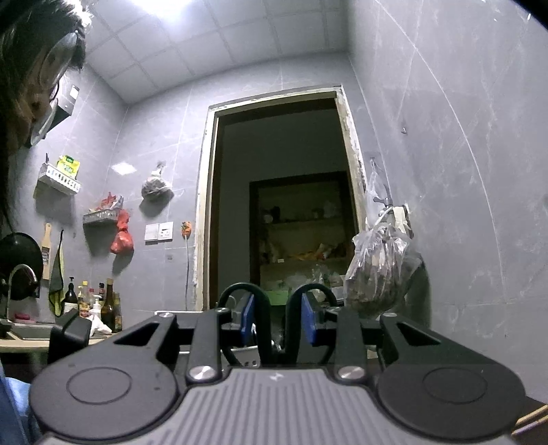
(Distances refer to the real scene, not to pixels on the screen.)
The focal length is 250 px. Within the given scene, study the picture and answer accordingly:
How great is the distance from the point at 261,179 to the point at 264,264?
2.727ft

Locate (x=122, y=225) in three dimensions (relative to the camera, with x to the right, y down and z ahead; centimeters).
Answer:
(-83.3, -6.8, 117.1)

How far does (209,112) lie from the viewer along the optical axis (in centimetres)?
129.4

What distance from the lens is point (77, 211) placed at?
1.10 metres

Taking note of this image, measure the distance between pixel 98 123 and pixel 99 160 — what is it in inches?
10.25

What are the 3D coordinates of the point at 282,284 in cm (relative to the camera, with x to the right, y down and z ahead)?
(3.8, 41.0, 223.3)

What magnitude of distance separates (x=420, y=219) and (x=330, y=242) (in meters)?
1.56

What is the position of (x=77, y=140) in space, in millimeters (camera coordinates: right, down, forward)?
(-1185, -575, 1063)

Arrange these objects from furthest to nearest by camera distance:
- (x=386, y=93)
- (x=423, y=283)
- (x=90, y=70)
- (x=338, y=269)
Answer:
1. (x=338, y=269)
2. (x=90, y=70)
3. (x=386, y=93)
4. (x=423, y=283)

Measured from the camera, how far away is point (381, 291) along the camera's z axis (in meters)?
0.62

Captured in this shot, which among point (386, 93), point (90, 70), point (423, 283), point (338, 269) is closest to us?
point (423, 283)

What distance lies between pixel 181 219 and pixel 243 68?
40.76 inches

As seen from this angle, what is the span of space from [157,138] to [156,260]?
0.75 metres

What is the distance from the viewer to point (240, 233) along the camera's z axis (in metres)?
2.30

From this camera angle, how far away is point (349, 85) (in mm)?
1150

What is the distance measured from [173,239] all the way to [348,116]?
1024mm

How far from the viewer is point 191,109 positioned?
1322 mm

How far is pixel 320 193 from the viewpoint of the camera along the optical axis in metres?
2.37

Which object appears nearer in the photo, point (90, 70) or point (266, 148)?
point (90, 70)

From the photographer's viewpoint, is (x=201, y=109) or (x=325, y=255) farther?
(x=325, y=255)

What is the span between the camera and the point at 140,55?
1.12m

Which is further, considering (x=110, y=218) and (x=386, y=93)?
(x=110, y=218)

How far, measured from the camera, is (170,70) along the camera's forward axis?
1.29 metres
